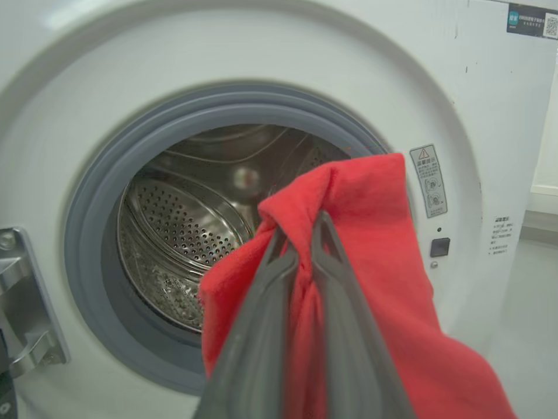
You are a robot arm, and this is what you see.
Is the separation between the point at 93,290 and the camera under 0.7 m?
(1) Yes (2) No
(1)
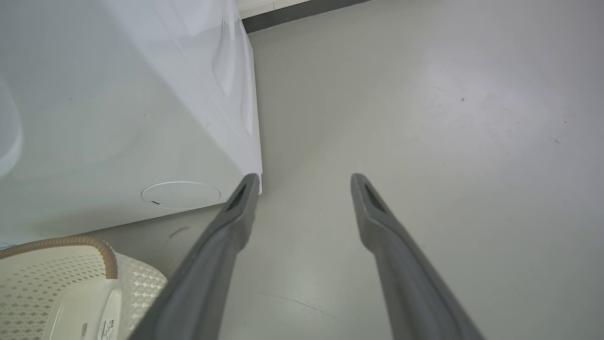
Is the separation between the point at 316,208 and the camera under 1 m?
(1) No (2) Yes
(2)
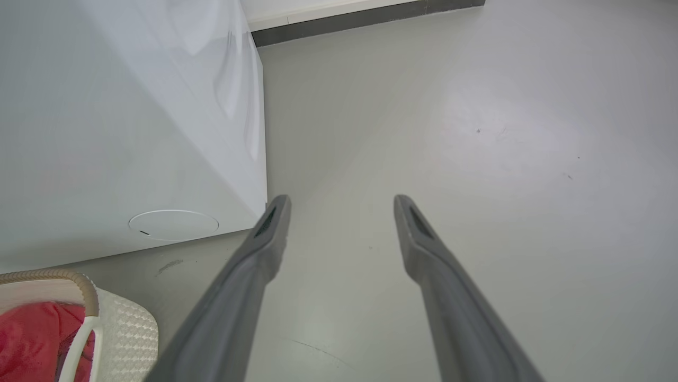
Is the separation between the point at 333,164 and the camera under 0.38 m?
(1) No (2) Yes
(1)
